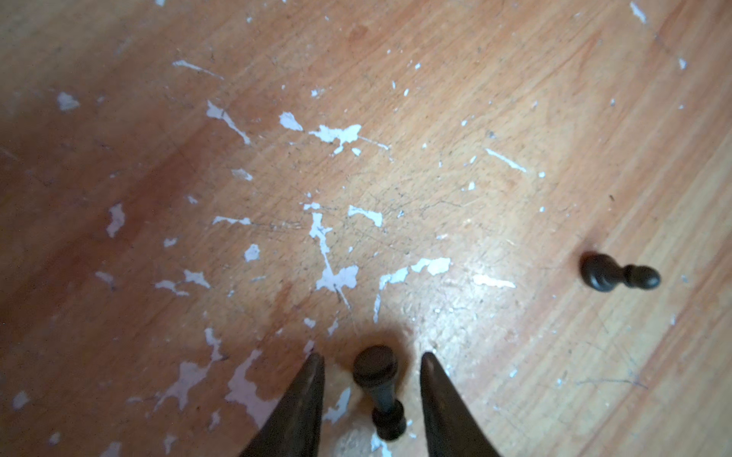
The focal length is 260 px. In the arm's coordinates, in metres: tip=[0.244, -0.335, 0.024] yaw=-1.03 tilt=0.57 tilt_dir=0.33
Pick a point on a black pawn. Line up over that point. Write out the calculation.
Black pawn: at (603, 273)
Going straight down, the gripper lands at: (370, 365)
Gap right in the image ≈ 0.102 m
Gap up in the image ≈ 0.031 m
Image right, in the arm's axes = (cos(yaw), sin(yaw)) = (cos(-1.03), sin(-1.03)) = (0.515, -0.857)
Image up, in the arm's axes = (-sin(yaw), cos(yaw)) = (0.857, 0.515)
Move = gap right · image right + gap up · image up = 0.102 · (0.515, -0.857) + 0.031 · (0.857, 0.515) = (0.079, -0.071) m
Target = tip + move = (0.244, -0.335) + (0.079, -0.071) = (0.323, -0.406) m
Distance to move = √(0.079² + (-0.071)²) = 0.106 m
Already lined up (within 0.02 m)? 0.106 ≥ 0.02, so no
